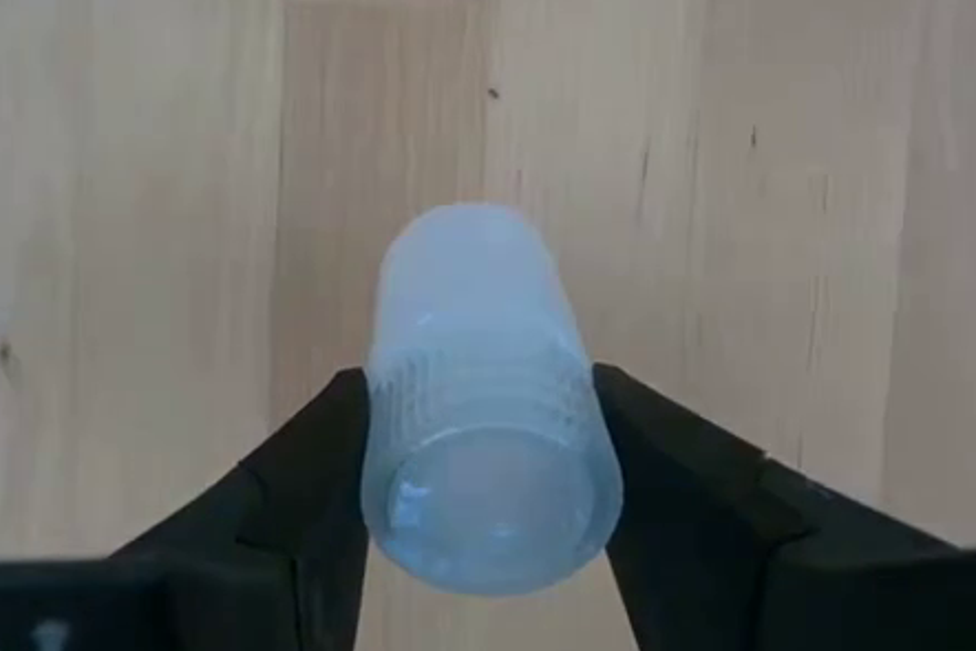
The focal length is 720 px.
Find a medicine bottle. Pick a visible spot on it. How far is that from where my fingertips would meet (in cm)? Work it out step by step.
Where the fingertips would meet: at (490, 403), depth ≈ 10.9 cm
Medicine bottle: at (482, 400), depth ≈ 8.8 cm
Ahead = object depth − fingertip depth = 8.8 − 10.9 = -2.1 cm
Right of the fingertips ≈ -0.3 cm
Down from the fingertips ≈ -0.4 cm
Total distance = √(ahead² + right² + down²) = √((-2.1)² + (-0.3)² + (-0.4)²) = 2.2 cm
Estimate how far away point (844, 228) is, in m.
0.160
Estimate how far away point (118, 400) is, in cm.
17.4
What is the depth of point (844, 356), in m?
0.161
